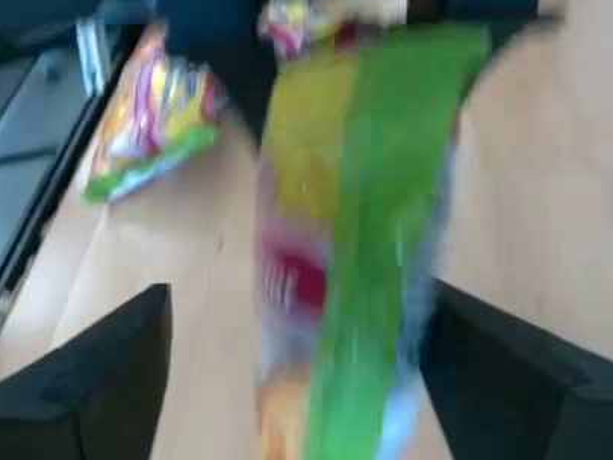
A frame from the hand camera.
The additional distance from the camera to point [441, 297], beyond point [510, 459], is 21 mm.
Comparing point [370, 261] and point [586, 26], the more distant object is point [586, 26].
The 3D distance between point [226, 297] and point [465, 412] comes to 178 mm.
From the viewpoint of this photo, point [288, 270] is 96 mm away.
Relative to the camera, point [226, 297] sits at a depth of 250 mm.
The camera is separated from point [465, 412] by 86 mm.
